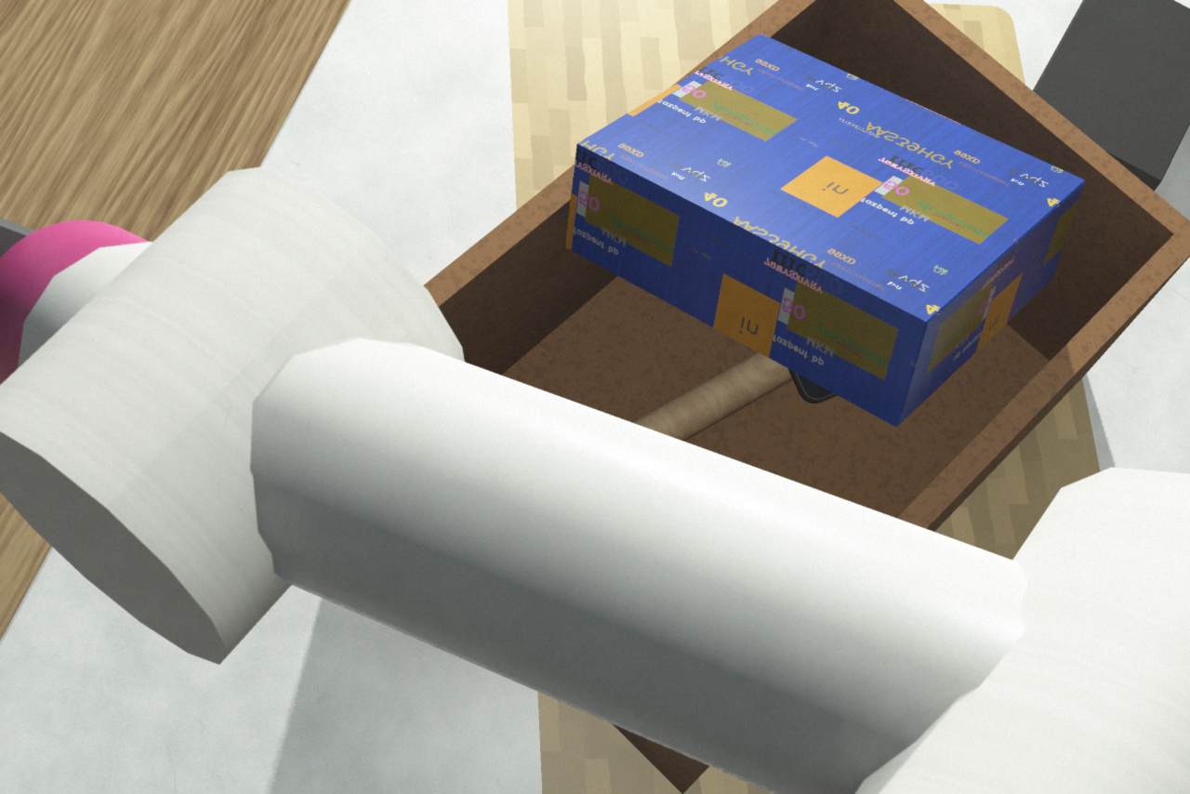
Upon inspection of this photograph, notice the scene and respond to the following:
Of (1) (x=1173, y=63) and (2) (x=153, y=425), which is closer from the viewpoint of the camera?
(2) (x=153, y=425)

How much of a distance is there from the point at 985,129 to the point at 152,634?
0.546 metres

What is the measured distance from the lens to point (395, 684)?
0.956 meters

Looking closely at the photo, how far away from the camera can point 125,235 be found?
545mm

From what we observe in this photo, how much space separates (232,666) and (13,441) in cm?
54.4

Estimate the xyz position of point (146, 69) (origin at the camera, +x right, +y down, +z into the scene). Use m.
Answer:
(-0.536, -0.391, 2.088)

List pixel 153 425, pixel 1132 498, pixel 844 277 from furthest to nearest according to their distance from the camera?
pixel 844 277
pixel 153 425
pixel 1132 498

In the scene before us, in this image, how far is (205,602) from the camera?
1.408ft

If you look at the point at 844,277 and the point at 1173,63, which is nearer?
the point at 844,277

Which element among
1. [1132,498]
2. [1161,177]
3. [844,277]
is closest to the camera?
[1132,498]

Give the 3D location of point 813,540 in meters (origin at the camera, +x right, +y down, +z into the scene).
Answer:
(0.049, 0.032, 0.392)

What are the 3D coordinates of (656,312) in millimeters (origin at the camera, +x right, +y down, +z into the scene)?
(38, -52, 1074)

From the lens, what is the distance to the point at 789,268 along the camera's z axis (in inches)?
31.98

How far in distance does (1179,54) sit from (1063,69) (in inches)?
3.41

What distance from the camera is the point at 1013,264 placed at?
84.7 centimetres

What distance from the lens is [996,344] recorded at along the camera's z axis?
1097mm

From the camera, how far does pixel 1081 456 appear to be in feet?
3.526

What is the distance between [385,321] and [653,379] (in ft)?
1.992

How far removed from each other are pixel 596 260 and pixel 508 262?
1.83 inches

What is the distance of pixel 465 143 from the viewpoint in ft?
3.645

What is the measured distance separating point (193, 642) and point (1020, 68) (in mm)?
881

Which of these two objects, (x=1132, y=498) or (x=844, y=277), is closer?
(x=1132, y=498)

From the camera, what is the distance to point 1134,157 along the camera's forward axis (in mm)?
1135
